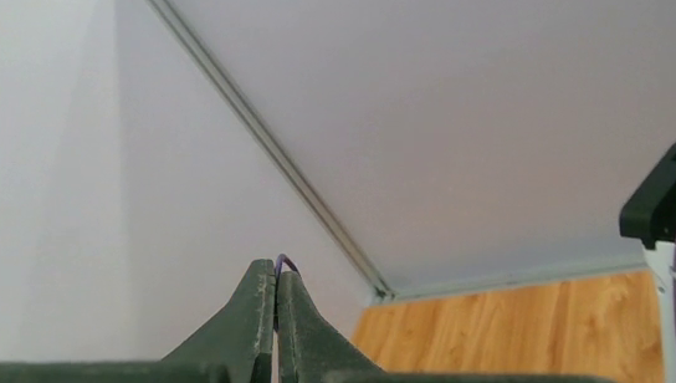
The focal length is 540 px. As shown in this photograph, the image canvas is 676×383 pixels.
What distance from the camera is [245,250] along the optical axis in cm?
103.2

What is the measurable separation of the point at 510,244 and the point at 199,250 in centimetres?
60.5

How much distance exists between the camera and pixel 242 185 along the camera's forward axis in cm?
107.0

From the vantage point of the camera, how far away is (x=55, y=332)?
28.26 inches

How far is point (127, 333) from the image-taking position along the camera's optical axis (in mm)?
803

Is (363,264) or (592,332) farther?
(363,264)

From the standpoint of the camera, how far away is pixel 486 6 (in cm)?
83.1

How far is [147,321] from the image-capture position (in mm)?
833

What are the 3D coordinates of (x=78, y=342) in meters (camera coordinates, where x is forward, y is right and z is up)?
(0.741, -0.380, -0.222)

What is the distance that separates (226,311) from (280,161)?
3.460 ft

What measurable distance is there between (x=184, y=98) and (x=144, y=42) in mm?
124

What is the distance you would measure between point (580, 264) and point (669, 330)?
63.7cm

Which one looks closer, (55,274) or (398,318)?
(55,274)

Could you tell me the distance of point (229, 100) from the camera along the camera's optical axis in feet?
3.590

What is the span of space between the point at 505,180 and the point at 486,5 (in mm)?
323

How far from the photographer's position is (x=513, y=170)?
990mm

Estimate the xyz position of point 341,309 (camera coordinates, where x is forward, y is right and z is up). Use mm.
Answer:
(1204, 4, -264)

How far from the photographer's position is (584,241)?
103.2 cm

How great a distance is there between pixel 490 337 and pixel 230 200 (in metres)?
0.541

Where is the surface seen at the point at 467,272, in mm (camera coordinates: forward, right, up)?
(1186, 275, -176)

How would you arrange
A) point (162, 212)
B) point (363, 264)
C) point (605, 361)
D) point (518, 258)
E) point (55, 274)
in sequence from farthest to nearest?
point (363, 264), point (518, 258), point (162, 212), point (605, 361), point (55, 274)

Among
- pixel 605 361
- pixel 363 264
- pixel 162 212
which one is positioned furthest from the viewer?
pixel 363 264

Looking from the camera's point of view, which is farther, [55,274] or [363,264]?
[363,264]
